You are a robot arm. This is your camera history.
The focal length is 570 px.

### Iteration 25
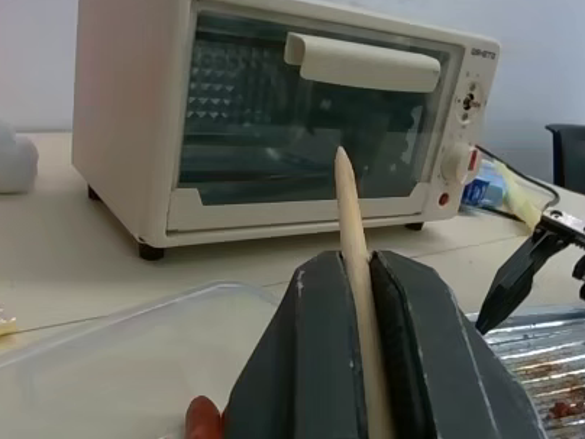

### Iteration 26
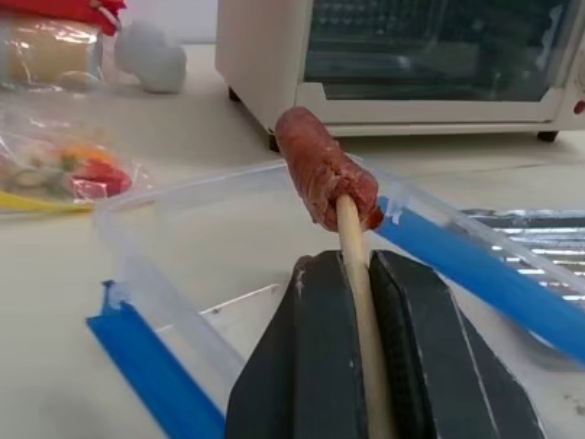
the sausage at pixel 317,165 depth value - 13.4 cm
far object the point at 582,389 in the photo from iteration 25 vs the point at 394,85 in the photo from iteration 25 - the point at 394,85 in the photo from iteration 25
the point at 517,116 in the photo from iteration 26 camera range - 51.3 cm
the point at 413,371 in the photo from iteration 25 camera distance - 6.5 cm
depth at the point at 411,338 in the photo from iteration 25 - 6.8 cm
